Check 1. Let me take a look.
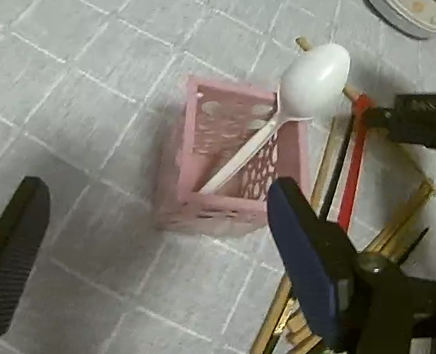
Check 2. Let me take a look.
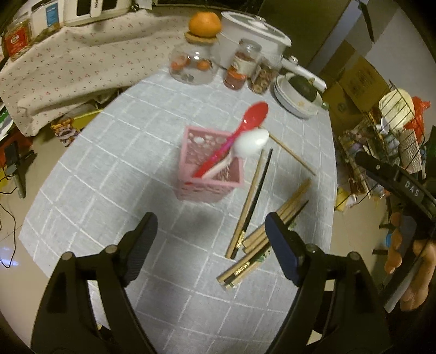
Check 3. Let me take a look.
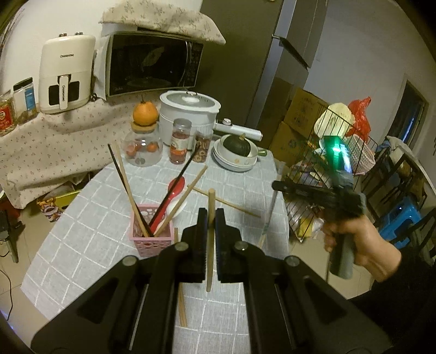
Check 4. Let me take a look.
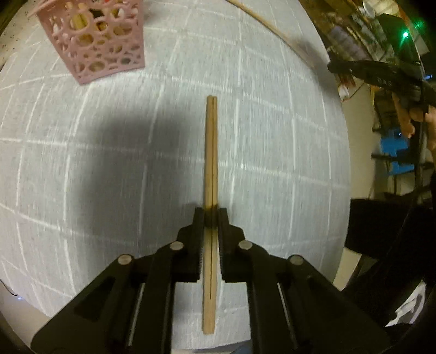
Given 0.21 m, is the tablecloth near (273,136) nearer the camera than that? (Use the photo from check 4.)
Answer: Yes.
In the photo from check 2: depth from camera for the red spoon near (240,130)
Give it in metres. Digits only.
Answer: 0.210
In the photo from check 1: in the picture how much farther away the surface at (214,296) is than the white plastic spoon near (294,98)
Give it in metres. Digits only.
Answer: 0.060
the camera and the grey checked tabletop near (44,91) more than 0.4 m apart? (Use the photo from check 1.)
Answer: No.
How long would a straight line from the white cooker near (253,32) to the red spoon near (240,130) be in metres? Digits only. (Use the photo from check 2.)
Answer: 0.334
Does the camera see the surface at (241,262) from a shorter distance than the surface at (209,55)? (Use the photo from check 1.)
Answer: Yes.
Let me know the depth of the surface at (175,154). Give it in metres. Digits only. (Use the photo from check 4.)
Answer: 0.127
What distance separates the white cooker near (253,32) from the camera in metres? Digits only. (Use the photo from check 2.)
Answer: 0.314
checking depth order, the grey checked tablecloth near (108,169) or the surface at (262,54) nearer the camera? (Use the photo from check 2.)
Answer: grey checked tablecloth near (108,169)
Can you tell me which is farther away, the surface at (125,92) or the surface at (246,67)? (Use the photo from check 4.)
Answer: surface at (246,67)
